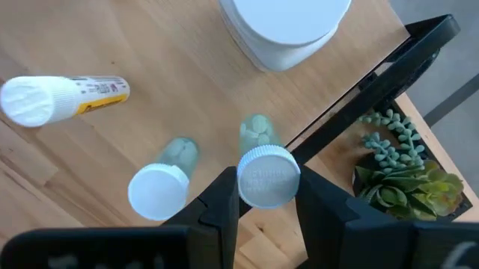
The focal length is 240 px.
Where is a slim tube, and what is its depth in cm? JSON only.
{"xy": [60, 97], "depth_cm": 9.1}
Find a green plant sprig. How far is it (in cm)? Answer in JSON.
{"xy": [397, 161], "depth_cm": 27.2}
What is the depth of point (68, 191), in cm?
32.4
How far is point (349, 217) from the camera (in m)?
0.062
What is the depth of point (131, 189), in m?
0.108
